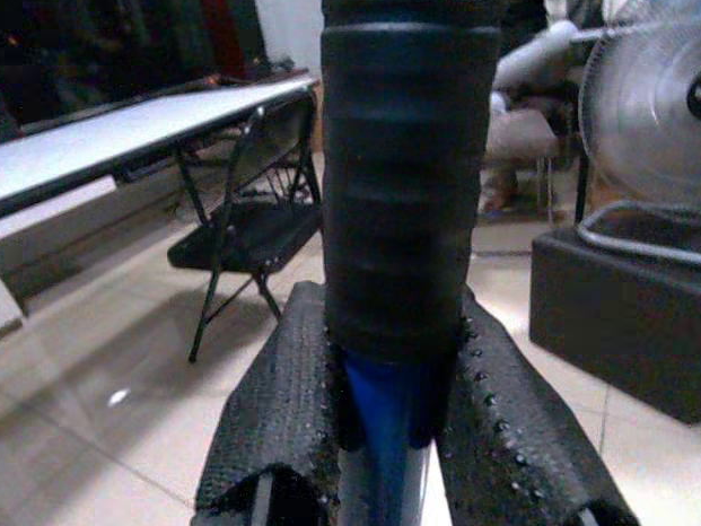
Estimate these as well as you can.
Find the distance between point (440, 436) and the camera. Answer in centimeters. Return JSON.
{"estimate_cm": 7.6}
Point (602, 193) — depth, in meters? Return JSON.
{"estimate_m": 1.297}
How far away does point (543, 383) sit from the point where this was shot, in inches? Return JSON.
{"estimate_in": 2.6}
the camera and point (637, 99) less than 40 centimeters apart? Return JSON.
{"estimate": false}
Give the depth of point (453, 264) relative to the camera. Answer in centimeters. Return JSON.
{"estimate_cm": 6.5}
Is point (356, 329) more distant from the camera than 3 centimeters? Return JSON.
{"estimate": true}
